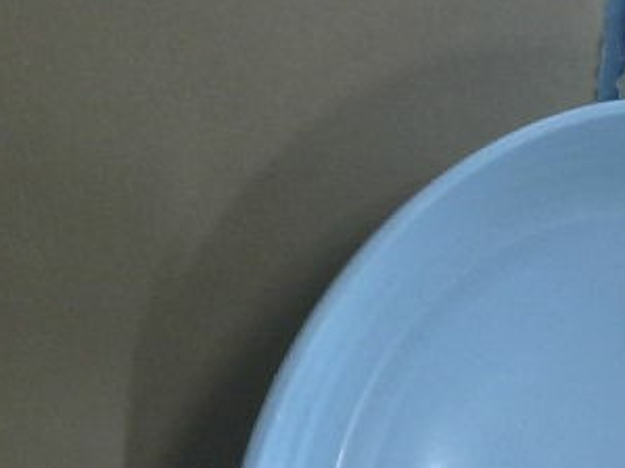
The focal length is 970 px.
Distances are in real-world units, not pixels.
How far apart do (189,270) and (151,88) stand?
0.119 feet

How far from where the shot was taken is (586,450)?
0.769 ft

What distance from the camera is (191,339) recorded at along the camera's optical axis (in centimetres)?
20.2

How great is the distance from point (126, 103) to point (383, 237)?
55 mm

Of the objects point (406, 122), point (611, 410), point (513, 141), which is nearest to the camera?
point (513, 141)

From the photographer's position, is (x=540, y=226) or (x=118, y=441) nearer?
(x=118, y=441)

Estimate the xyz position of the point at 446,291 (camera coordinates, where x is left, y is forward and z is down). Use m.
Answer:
(-0.029, 0.213, 0.013)

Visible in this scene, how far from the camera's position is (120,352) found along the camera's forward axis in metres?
0.197

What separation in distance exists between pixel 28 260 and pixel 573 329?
12.3cm

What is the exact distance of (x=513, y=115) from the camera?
0.736 feet

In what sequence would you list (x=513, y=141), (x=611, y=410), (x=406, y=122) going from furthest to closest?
(x=611, y=410), (x=406, y=122), (x=513, y=141)

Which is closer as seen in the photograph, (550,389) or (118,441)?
(118,441)

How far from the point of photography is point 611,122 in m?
0.203

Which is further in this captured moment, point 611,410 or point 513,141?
point 611,410

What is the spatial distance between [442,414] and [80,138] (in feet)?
0.317

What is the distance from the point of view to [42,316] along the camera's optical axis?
19.2cm

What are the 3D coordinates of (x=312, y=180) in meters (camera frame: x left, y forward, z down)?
(0.000, 0.208, -0.011)

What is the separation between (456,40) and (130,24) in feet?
0.232

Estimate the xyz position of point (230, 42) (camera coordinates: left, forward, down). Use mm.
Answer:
(16, 200, -38)

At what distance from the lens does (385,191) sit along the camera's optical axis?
21.4 cm

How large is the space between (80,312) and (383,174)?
6.9 centimetres

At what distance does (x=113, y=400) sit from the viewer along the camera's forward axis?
197 millimetres

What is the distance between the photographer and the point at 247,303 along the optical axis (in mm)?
205
